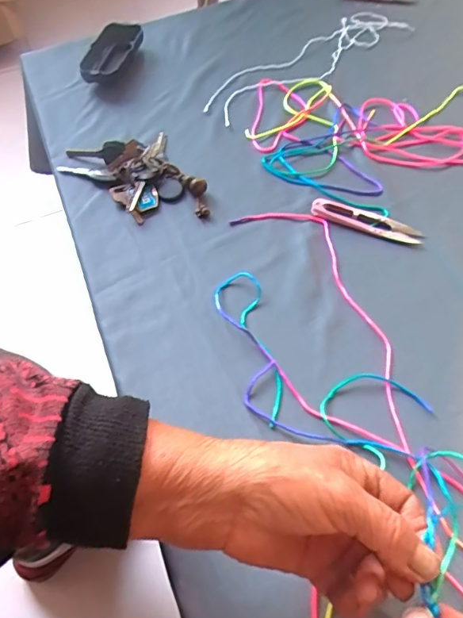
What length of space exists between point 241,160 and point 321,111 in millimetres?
125

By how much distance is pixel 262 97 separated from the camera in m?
0.57

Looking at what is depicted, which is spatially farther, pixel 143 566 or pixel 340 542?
pixel 143 566

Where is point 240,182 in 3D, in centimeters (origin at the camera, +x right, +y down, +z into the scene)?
(0.9, -13.3, 49.6)

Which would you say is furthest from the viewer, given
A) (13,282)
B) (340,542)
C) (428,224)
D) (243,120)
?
(13,282)

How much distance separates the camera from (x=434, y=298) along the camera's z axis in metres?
0.41

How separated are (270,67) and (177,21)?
8.13 inches

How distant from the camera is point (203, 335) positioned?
1.312ft

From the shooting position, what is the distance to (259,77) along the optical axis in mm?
595

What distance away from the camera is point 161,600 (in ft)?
2.27

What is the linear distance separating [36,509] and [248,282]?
247 millimetres

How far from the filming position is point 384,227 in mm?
452

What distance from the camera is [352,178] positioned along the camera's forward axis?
49.0 cm

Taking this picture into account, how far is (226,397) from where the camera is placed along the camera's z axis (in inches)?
14.60

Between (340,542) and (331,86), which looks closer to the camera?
(340,542)

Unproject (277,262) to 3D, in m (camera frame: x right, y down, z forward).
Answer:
(0.042, -0.043, 0.437)

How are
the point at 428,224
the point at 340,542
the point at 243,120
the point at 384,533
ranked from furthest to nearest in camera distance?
1. the point at 243,120
2. the point at 428,224
3. the point at 340,542
4. the point at 384,533

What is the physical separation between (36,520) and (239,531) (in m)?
0.10

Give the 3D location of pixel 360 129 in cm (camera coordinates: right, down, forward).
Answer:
(14.1, -19.7, 52.3)

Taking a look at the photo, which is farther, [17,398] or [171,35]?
[171,35]

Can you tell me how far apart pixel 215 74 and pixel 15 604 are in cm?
77.0

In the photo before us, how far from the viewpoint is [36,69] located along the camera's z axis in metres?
0.62

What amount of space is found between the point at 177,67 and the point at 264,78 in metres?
0.12
